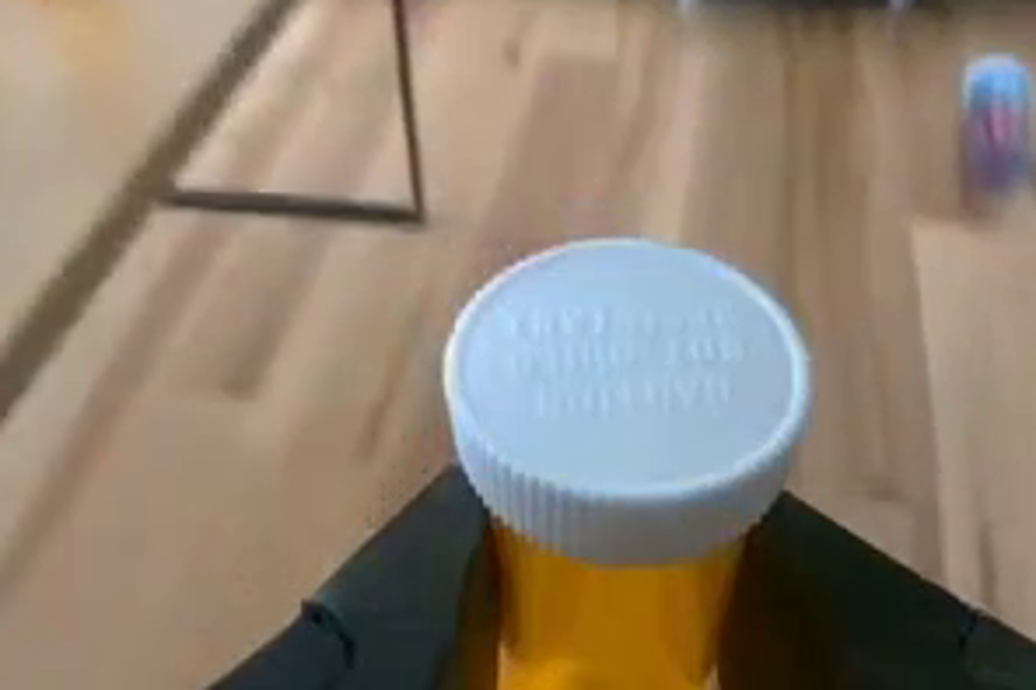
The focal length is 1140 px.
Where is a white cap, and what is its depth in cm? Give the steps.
Location: (624, 366)
Edges: (449, 401), (810, 401)
Size in the image = 810 − 449 = 361 px
True size ≈ 2.5 cm
Depth = focal length × true size / size in the image = 1140 × 2.5 / 361 = 7.9 cm
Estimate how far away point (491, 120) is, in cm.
51.5
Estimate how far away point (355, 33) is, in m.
0.585
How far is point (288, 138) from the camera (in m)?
0.513
